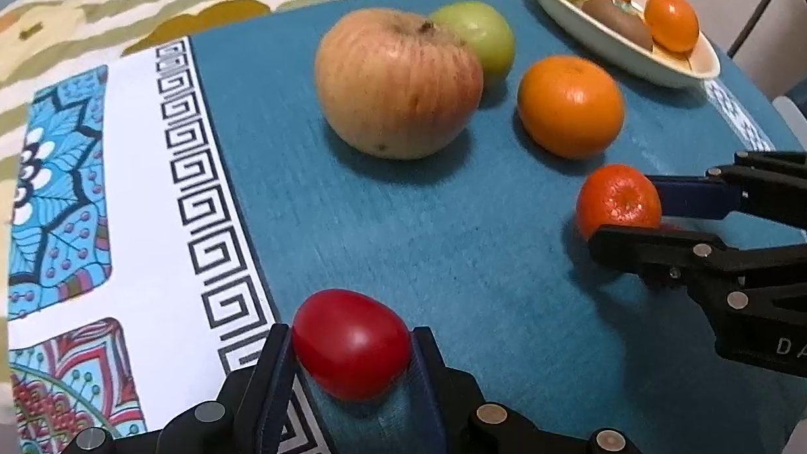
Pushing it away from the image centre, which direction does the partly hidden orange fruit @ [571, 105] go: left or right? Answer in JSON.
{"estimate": "right"}
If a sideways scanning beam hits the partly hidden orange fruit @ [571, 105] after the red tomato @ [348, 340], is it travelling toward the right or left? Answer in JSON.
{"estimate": "right"}
